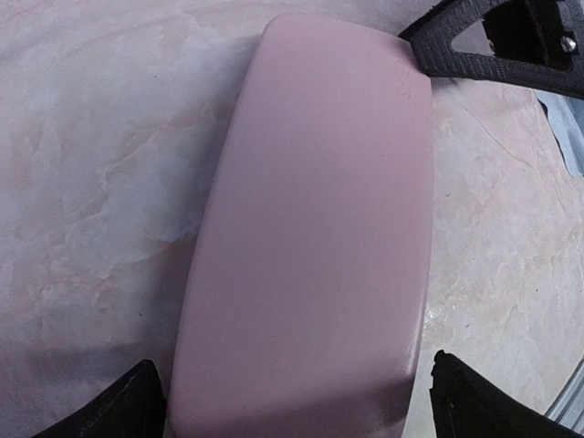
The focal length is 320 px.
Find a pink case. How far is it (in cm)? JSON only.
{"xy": [303, 312], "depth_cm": 8.2}
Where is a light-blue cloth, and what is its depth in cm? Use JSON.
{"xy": [564, 109], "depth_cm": 21.3}
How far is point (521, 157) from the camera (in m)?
0.175
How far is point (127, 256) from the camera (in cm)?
10.6
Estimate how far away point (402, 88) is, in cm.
10.7
